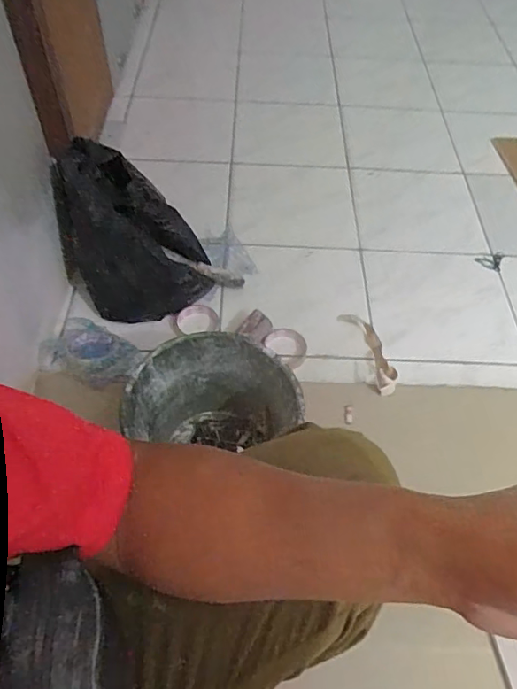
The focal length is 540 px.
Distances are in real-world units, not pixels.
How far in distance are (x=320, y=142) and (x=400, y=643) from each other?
1.200m

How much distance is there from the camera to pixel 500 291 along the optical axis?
115.7 cm

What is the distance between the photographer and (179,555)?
31.9 centimetres

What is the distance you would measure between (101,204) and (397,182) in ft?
2.610

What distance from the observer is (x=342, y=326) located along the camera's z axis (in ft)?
3.489

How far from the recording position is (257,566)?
296mm

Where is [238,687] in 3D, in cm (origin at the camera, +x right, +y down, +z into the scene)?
(-1.5, 25.4, 39.6)

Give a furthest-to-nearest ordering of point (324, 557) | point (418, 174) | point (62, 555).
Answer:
point (418, 174), point (62, 555), point (324, 557)

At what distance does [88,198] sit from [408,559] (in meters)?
0.880

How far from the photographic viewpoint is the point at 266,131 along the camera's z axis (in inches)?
60.61

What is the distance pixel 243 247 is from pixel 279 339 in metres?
0.266

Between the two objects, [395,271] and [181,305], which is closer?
[181,305]

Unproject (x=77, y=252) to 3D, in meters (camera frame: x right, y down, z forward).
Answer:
(-0.345, -0.175, 1.021)

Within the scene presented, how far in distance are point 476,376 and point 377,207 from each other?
49.7 cm

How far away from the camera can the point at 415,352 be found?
1038mm

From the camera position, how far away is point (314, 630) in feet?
1.217

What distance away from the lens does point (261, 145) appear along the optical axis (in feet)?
4.842

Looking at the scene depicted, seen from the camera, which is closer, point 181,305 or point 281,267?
point 181,305

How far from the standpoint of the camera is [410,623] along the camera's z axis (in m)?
0.721

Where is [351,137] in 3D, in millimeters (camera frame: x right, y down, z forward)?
(259, -578, 1498)

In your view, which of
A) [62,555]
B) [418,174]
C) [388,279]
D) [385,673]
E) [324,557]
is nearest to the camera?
[324,557]

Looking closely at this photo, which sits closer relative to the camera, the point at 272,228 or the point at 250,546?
the point at 250,546

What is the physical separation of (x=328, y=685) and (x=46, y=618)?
0.533 m
